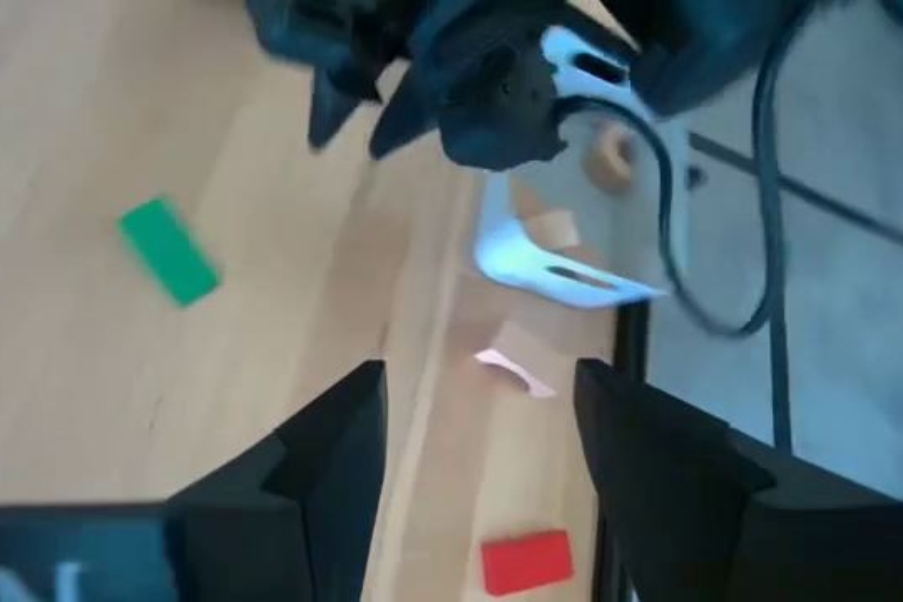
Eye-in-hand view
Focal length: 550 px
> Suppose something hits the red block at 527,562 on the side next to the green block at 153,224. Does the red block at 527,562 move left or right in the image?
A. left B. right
B.
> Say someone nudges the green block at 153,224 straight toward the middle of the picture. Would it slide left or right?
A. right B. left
A.
